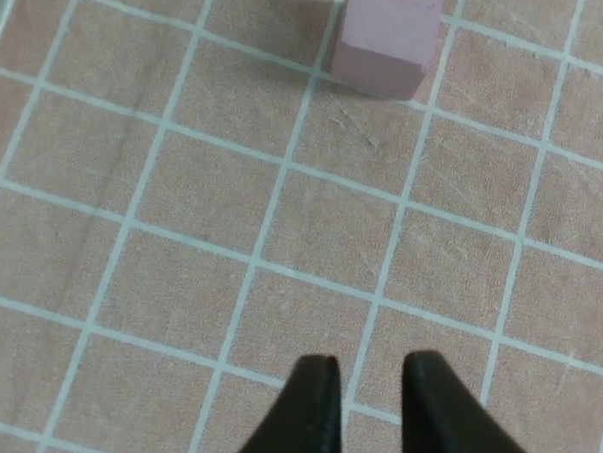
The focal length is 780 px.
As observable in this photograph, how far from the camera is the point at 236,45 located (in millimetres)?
311

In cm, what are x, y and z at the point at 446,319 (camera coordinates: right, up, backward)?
(5.5, -3.5, -29.6)

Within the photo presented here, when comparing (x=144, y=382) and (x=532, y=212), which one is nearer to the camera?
(x=144, y=382)

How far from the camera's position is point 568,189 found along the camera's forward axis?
1.017ft

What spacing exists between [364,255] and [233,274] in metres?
0.050

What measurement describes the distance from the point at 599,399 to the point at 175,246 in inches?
6.71

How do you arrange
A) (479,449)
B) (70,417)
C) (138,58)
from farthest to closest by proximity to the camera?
(138,58) > (70,417) > (479,449)

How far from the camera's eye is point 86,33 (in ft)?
1.007

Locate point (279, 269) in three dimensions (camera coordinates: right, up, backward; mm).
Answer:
(-8, -16, -294)

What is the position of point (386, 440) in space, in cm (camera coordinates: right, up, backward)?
(3.1, -7.8, -28.6)

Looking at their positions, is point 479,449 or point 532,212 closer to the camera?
point 479,449

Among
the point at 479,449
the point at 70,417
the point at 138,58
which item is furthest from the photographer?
the point at 138,58

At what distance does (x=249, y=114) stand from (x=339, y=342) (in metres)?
0.095

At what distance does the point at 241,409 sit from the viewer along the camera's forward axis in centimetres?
28.3

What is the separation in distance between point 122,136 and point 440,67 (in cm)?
13.0

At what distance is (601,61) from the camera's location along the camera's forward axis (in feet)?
1.061

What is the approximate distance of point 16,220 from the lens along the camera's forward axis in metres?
0.290

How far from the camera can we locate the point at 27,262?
28.7 cm

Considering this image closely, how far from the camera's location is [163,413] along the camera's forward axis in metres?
0.281

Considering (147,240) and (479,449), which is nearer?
(479,449)

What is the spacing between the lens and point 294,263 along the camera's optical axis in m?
0.295

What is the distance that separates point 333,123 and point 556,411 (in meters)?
0.139
